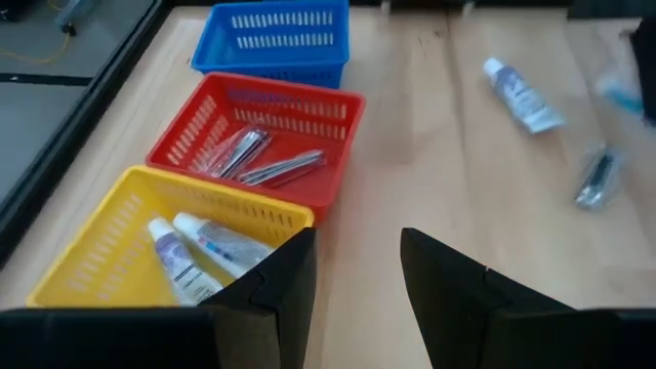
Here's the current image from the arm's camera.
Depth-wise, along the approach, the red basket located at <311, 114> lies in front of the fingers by 8.5in.
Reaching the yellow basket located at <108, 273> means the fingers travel 6.9in left, 3.5in down and 4.4in forward.
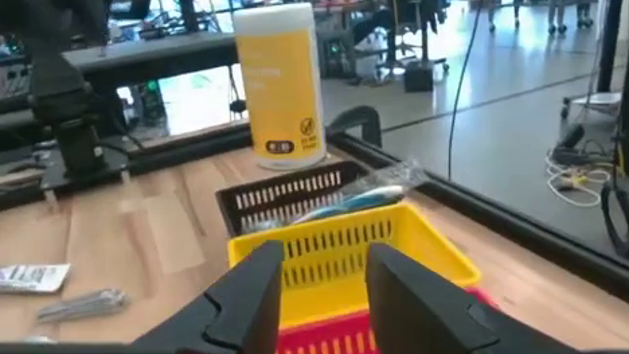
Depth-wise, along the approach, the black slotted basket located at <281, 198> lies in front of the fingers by 13.1in.
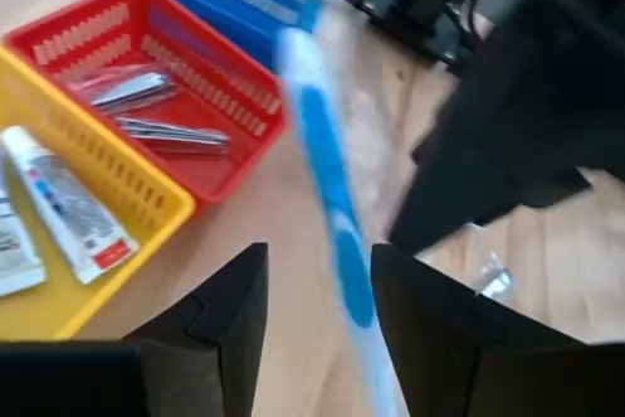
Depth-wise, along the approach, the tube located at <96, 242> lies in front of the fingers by 4.4in.
